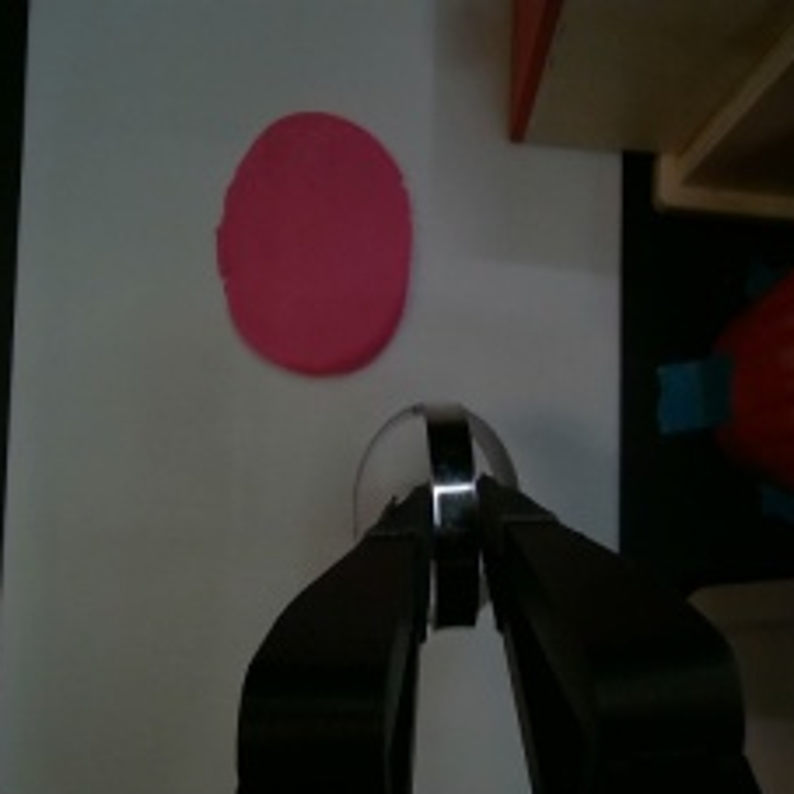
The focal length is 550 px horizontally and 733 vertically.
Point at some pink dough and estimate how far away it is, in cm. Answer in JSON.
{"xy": [323, 239], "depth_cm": 24.0}
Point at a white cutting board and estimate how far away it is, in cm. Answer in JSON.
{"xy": [120, 526], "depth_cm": 23.7}
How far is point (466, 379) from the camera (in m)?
0.246
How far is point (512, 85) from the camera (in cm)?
24.8
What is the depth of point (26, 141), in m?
0.239
